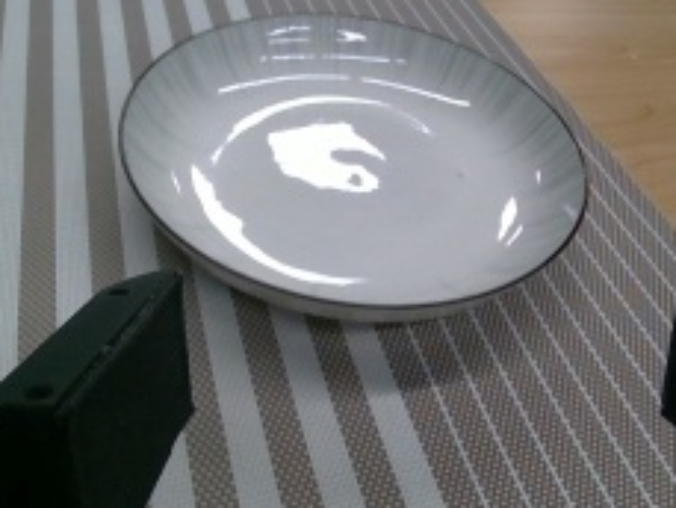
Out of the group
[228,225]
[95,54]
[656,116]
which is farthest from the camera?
[656,116]

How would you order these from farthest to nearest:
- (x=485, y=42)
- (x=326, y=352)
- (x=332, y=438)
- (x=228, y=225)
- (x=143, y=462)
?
1. (x=485, y=42)
2. (x=228, y=225)
3. (x=326, y=352)
4. (x=332, y=438)
5. (x=143, y=462)

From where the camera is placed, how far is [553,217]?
24.2cm

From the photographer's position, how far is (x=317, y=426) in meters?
0.195

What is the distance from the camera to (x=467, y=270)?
23.7cm

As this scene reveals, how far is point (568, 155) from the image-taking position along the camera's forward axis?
0.259 meters

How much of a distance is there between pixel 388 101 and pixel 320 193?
69 mm

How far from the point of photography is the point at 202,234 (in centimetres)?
24.0

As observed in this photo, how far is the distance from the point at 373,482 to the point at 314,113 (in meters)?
0.174

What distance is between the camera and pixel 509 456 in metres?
0.195

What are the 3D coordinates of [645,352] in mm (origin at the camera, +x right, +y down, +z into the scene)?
(113, 36, 229)

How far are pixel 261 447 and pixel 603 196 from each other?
195 mm

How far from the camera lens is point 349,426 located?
197mm

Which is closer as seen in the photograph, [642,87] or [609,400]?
[609,400]

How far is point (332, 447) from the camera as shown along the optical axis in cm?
19.1

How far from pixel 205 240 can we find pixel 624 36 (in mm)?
319

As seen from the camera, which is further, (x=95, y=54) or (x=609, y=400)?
(x=95, y=54)

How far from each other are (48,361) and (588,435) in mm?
182

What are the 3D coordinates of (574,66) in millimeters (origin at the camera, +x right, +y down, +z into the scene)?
(139, -110, 371)

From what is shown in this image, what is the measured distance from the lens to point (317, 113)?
11.69 inches

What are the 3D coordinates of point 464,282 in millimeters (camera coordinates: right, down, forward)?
(46, 10, 231)

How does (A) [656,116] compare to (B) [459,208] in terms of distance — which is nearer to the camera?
(B) [459,208]

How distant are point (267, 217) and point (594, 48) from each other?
0.256 meters
